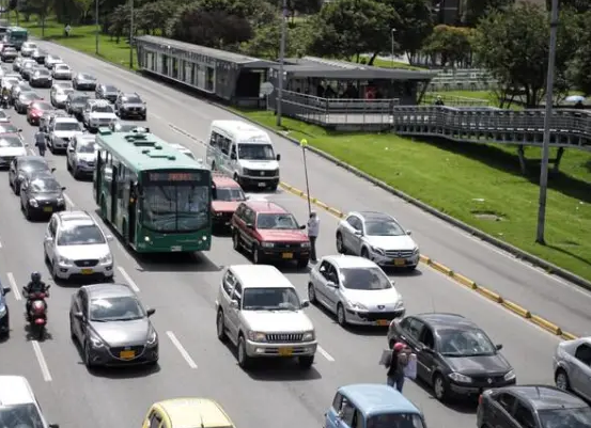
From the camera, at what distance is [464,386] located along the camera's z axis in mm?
23805

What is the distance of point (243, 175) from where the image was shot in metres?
46.8

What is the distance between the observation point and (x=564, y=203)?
49.8 meters

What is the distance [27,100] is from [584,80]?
32848mm

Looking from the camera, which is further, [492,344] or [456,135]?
[456,135]

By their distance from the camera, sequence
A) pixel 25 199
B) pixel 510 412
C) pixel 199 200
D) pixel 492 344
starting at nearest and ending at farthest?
pixel 510 412 → pixel 492 344 → pixel 199 200 → pixel 25 199

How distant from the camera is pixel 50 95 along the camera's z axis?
76.5 metres

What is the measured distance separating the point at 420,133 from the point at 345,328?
3390 cm

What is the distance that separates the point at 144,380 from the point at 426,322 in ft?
20.5

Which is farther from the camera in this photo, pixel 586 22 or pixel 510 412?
pixel 586 22

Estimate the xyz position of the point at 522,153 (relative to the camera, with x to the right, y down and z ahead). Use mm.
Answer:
(10835, -2910, 55982)

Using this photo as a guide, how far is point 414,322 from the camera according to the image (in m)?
26.1

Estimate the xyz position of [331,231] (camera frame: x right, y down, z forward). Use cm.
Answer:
(128, 61, 4120)

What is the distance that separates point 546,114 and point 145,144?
13406 mm

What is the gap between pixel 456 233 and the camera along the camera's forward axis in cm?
4226

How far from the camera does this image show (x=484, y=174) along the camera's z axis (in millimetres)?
54334

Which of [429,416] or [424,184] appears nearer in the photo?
[429,416]

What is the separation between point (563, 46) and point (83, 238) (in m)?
43.1

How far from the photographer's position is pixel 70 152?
166 feet

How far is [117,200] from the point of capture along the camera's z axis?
37.9 meters

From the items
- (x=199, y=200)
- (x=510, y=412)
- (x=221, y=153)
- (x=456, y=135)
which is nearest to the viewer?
(x=510, y=412)

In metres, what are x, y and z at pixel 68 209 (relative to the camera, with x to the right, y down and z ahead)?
(-8.33, -0.16, 42.79)

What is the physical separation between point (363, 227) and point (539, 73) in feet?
114
